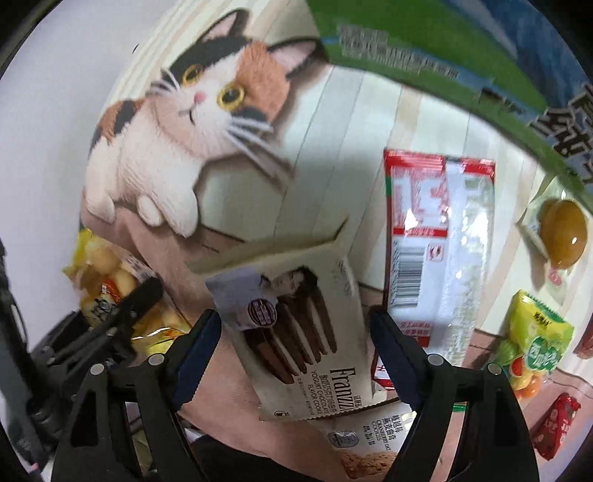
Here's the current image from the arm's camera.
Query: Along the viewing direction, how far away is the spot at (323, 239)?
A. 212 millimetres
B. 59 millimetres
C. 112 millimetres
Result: C
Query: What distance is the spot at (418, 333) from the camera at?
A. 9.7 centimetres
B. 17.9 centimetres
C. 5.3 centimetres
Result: A
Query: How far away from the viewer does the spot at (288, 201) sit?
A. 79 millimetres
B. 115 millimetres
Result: B
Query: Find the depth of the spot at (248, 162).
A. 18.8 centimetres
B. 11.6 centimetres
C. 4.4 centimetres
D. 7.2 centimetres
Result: B
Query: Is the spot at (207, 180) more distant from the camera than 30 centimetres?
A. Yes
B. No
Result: B
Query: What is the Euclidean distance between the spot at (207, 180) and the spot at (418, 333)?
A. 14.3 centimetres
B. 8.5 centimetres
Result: A
